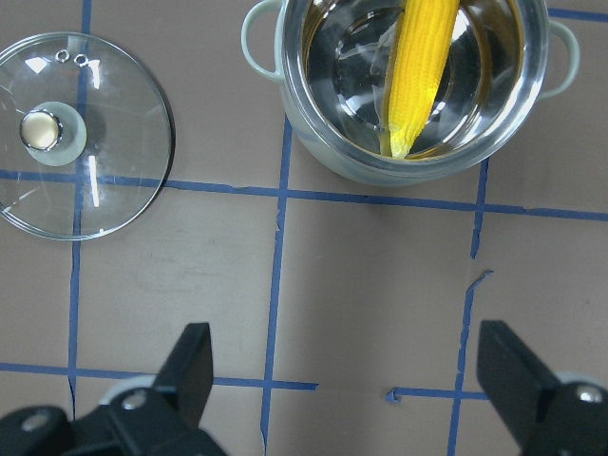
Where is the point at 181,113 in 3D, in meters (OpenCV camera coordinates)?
(-0.151, -0.132, 0.518)

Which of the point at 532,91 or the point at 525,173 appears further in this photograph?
the point at 525,173

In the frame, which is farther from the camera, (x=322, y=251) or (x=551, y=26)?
(x=322, y=251)

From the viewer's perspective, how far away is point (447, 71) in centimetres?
48.3

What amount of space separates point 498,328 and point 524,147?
1.522 feet

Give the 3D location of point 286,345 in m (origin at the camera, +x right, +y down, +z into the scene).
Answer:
(-0.031, 0.146, 0.545)

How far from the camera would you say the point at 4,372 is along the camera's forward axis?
1.763ft

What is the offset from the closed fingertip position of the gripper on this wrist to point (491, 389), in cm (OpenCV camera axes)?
(4.3, 1.0, -2.5)

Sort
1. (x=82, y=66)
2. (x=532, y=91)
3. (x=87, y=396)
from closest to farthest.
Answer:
(x=532, y=91)
(x=82, y=66)
(x=87, y=396)

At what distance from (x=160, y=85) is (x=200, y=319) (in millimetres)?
281

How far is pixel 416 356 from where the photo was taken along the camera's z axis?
551 mm

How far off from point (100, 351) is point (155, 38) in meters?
0.377

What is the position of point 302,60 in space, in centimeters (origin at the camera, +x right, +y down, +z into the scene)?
(-0.8, -14.9, 39.9)

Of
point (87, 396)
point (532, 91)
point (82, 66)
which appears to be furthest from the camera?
point (87, 396)

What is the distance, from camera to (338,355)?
54.8 cm

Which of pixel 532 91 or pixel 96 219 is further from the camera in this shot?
pixel 96 219

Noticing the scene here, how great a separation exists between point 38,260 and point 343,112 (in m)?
0.397

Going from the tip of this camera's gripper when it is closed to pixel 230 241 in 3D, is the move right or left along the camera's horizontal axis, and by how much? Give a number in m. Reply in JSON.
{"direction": "left", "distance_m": 0.109}

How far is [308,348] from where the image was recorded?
546mm

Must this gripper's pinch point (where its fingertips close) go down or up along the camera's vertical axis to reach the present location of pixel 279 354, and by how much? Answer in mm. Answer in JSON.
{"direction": "down", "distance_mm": 119}

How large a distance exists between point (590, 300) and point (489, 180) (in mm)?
201

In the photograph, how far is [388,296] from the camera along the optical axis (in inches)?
21.40

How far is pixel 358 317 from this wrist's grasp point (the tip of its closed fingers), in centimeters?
39.5

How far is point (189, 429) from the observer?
0.271 feet

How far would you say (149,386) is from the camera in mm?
109

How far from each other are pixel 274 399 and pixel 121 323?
0.683ft

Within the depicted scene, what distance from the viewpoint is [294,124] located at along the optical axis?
42.2 cm
